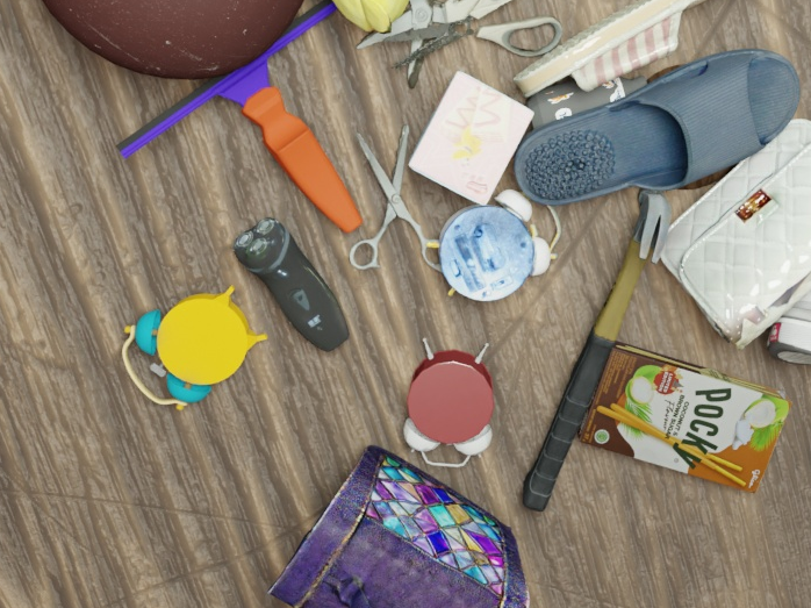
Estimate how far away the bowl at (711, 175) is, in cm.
99.4
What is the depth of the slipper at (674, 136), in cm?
93.4
